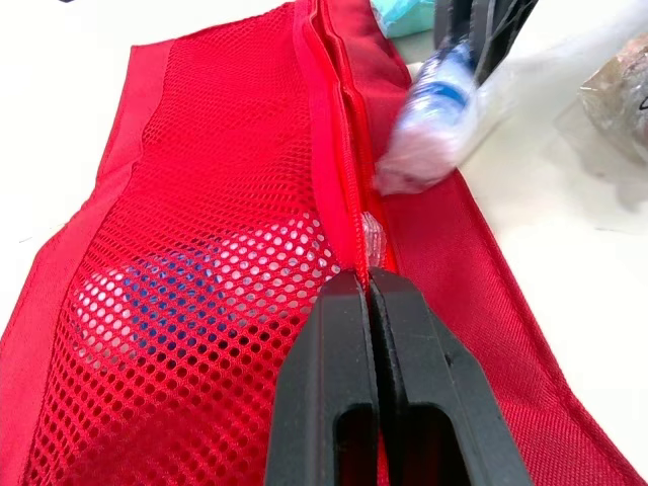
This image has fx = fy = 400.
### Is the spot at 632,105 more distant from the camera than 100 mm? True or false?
True

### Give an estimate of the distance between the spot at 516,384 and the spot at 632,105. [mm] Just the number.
117

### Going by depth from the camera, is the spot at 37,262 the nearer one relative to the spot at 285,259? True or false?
False

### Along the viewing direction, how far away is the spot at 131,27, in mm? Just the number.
361

